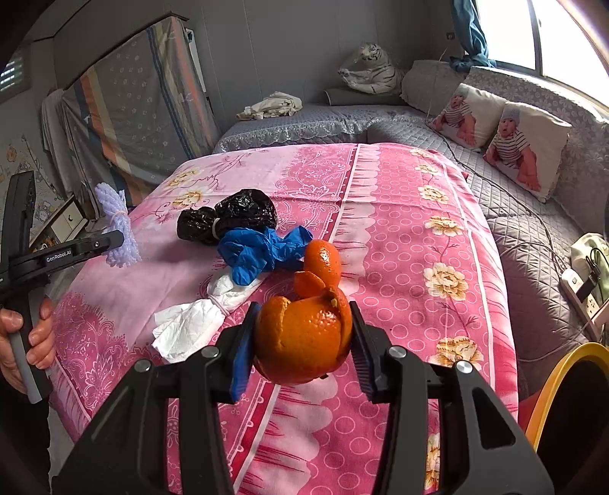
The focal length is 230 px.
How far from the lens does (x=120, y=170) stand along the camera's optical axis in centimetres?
167.6

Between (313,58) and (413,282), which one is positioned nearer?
(413,282)

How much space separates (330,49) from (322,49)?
0.07 meters

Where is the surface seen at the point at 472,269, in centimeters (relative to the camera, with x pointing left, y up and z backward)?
(-18.7, -2.4, -21.0)

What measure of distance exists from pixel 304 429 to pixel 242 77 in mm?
2450

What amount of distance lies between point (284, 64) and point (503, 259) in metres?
2.26

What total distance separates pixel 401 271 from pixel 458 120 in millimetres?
1152

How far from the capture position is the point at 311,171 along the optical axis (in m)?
0.43

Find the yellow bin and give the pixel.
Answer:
(552, 385)

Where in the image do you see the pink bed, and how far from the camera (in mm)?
[400,229], 269 mm

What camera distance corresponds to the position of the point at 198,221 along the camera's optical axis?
29.7cm

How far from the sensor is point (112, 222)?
0.691 ft

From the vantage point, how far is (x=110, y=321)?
0.23 meters

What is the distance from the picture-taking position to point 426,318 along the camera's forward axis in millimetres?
182

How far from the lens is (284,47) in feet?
5.16

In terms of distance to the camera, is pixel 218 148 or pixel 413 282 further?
pixel 218 148

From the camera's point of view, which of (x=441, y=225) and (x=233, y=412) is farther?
(x=441, y=225)

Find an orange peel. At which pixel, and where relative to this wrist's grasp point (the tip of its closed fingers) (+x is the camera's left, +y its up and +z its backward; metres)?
[301,335], offset (0.002, 0.002, 0.041)

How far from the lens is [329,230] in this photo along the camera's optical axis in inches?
11.86

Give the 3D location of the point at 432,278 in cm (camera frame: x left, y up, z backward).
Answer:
(-13.0, -3.1, -21.2)
